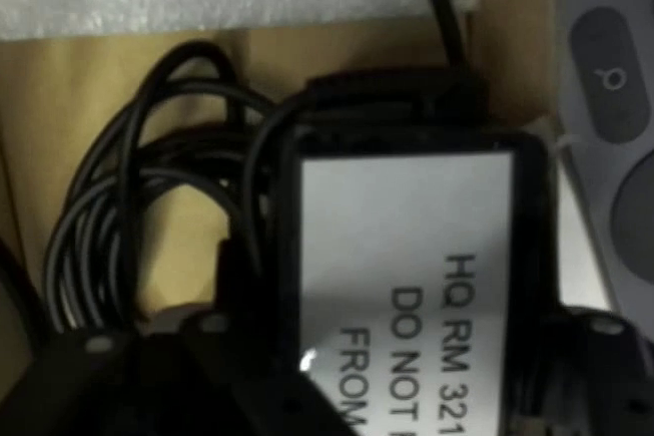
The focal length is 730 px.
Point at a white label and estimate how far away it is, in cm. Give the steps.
Pixel: (404, 214)
Edge pixels: (300, 297), (507, 300)
Span in the image = √((507 − 300)² + (300 − 297)²) = 207 px
Real span ≈ 3.9 cm
Depth = focal length × real span ÷ span in the image = 730 × 3.9 ÷ 207 = 13.8 cm
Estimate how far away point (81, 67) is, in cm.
17.0
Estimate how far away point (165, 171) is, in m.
0.17
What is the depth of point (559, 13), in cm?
16.3
